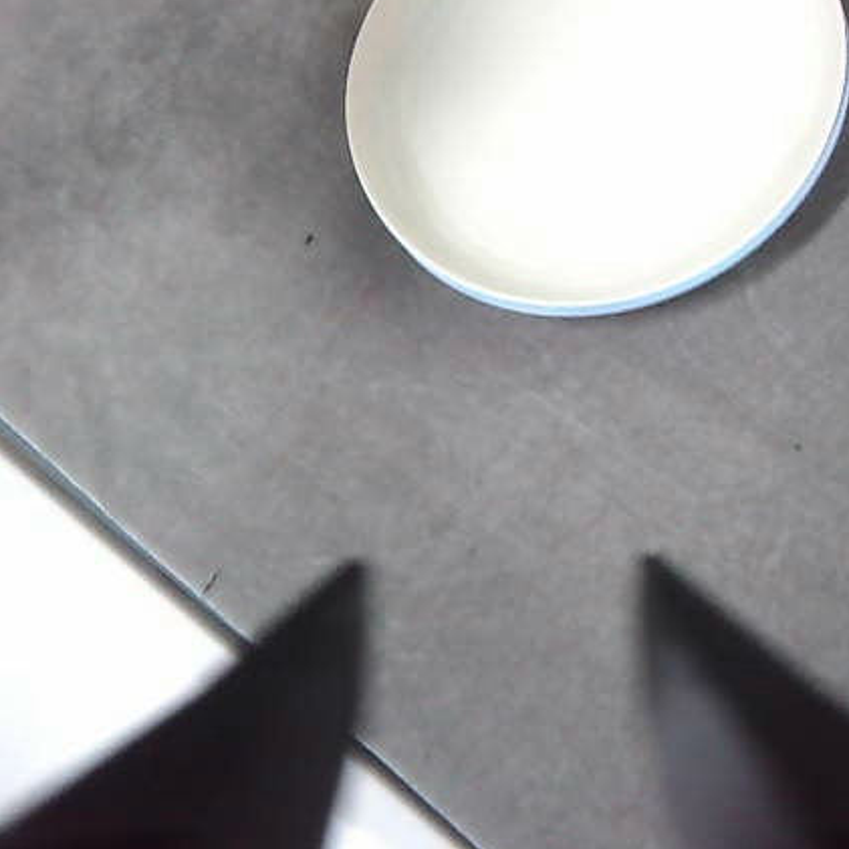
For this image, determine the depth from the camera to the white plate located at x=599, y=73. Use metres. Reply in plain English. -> That's 0.397 m.
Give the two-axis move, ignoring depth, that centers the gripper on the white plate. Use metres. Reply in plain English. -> Roughly 0.044 m right and 0.048 m up.
